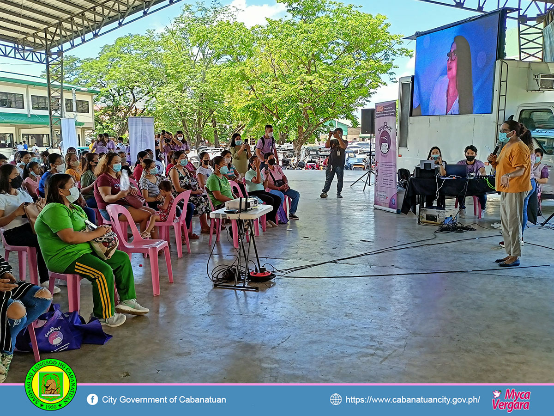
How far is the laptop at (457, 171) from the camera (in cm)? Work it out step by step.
Edges: (445, 169), (466, 169)
Physical size ≈ 33.9 cm
Size in pixels = 466 - 445 = 21 px
Focal length ≈ 510 px
Depth = focal length × physical size / size in pixels = 510 × 33.9 / 21 = 823.3 cm
